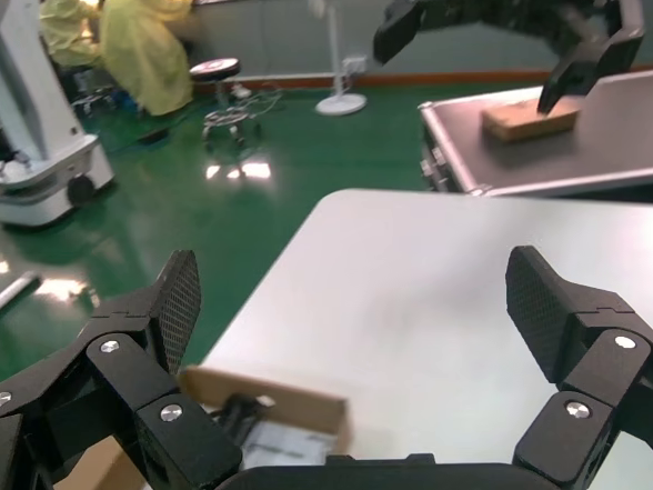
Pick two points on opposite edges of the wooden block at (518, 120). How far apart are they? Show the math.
Actual span ≈ 27.7 cm
Endpoints: (484, 127), (578, 110)
Span in pixels = √((578 - 484)² + (127 - 110)²) = 96 px
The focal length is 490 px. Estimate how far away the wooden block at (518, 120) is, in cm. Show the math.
Distance = focal length · actual span / span in pixels = 490 · 27.7 / 96 = 141.4 cm
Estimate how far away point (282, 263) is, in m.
0.68
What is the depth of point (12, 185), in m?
2.18
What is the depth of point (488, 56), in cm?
339.8
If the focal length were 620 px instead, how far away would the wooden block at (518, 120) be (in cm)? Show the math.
Distance = focal length · actual span / span in pixels = 620 · 27.7 / 96 = 178.9 cm
